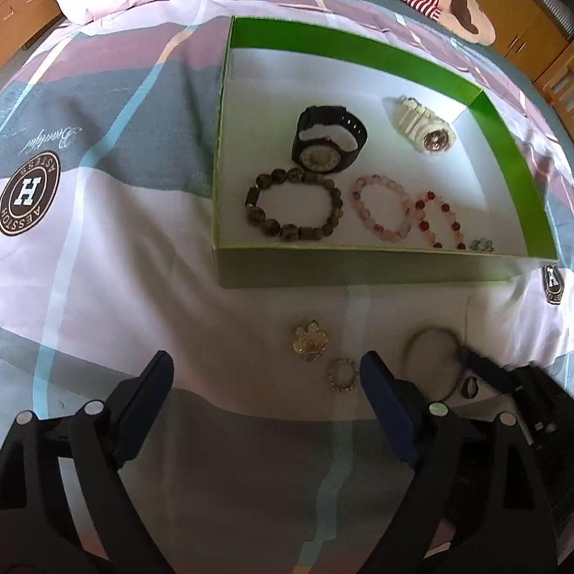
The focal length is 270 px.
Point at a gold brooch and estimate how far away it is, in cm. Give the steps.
Location: (311, 342)
Opposite edges: (295, 353), (322, 329)
Apparent span = √((322 - 295)² + (353 - 329)²) = 36 px
True span ≈ 2.2 cm
Distance from the camera = focal length × true span / apparent span = 270 × 2.2 / 36 = 16.5 cm
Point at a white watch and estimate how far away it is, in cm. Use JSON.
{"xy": [427, 126], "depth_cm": 18.3}
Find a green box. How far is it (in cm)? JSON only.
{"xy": [354, 265], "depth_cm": 12.4}
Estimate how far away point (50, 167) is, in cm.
16.5
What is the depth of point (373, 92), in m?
0.215
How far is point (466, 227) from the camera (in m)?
0.203
